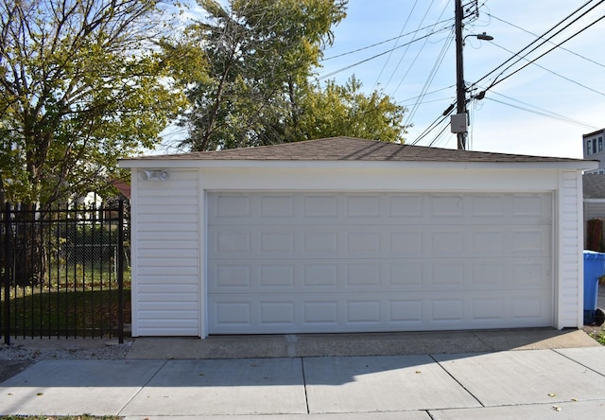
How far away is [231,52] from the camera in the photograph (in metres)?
18.0

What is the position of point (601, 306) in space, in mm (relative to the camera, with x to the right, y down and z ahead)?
(5657, 1832, 9703)

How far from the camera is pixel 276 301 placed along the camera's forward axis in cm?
759

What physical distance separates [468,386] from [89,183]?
10.5 meters

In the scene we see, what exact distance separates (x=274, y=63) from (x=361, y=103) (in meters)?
4.85

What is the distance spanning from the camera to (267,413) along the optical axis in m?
4.95

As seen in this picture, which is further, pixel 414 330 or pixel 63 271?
pixel 63 271

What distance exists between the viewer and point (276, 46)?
860 inches

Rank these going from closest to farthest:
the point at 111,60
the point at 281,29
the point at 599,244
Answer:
the point at 111,60 → the point at 599,244 → the point at 281,29

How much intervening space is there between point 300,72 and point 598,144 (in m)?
25.6

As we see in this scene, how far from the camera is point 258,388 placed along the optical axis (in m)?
5.64

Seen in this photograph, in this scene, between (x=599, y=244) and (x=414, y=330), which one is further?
(x=599, y=244)

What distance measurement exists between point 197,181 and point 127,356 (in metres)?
2.57

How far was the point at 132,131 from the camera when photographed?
11.8 meters

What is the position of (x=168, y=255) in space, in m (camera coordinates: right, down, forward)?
(-1.94, 0.66, 7.43)

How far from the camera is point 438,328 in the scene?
775 cm

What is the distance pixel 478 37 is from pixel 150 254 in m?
11.7

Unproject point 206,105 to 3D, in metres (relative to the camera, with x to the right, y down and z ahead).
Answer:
(-3.59, -3.91, 19.19)

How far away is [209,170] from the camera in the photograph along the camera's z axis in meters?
7.45

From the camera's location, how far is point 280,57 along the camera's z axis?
887 inches

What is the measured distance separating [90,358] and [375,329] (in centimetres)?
399

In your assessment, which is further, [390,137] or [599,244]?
[390,137]

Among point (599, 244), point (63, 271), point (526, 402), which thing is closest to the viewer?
point (526, 402)
